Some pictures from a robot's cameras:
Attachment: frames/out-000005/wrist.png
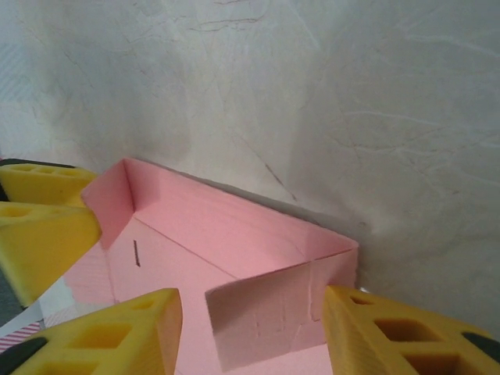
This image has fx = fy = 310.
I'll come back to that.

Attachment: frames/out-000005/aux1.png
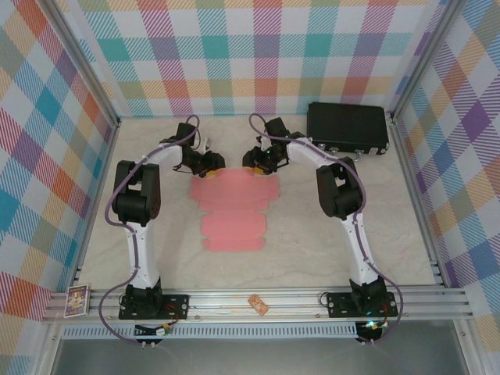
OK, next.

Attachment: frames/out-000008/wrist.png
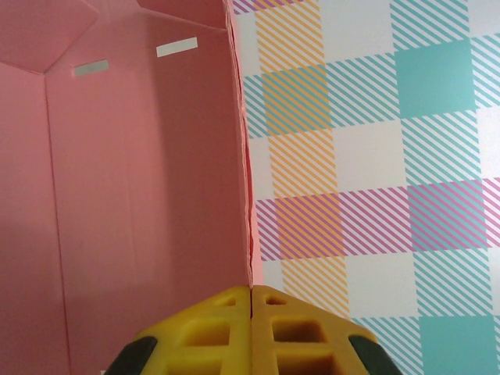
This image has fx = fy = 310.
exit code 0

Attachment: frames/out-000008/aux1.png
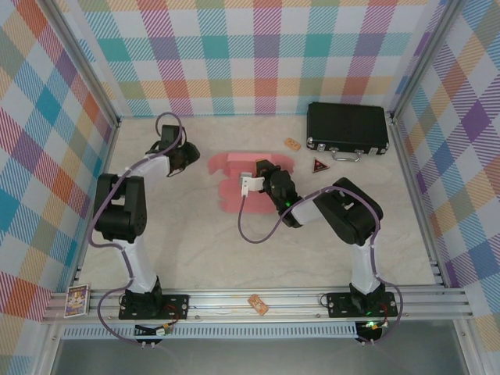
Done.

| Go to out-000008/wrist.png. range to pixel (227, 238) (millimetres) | 133 |
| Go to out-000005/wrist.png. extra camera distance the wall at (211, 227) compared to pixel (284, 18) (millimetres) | 49 |
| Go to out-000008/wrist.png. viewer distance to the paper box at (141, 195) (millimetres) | 144 |
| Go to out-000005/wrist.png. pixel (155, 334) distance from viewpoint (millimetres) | 71 |
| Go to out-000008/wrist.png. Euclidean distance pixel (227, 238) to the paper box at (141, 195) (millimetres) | 46 |
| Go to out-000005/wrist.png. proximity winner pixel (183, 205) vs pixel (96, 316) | pixel (96, 316) |
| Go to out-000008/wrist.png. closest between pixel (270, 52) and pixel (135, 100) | pixel (135, 100) |
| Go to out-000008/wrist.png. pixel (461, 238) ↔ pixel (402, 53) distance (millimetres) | 247 |
